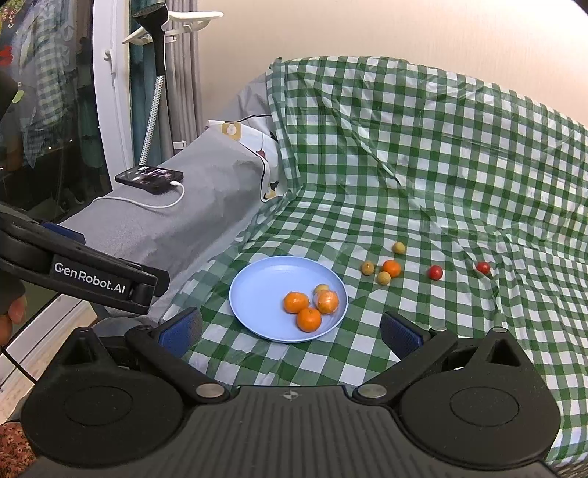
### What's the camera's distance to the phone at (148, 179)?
I'd estimate 18.4 inches.

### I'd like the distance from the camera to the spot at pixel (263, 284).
It's roughly 19.3 inches from the lens.

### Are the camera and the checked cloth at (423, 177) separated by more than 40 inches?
No

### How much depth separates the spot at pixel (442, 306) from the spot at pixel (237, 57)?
Approximately 17.0 inches.

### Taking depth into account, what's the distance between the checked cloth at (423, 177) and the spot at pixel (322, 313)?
That's roughly 20.1 inches.

